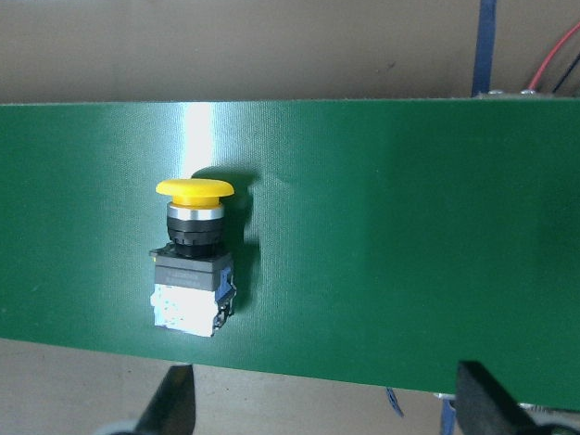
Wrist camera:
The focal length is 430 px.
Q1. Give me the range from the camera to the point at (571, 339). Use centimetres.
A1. 20.8 centimetres

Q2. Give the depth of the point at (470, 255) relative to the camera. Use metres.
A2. 0.214 metres

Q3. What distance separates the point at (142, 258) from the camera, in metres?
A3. 0.253 metres

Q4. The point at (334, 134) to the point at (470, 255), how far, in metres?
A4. 0.091 metres

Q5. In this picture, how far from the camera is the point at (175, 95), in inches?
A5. 12.3 inches

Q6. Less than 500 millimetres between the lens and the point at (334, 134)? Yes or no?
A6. Yes

